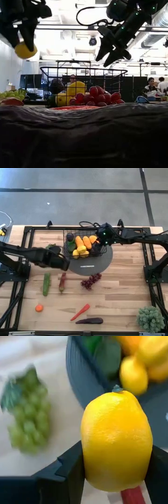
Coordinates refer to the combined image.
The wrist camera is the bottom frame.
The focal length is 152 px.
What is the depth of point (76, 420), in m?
0.28
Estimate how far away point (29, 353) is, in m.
0.30
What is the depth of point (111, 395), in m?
0.09
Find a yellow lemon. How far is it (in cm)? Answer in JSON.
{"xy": [116, 441], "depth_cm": 7.9}
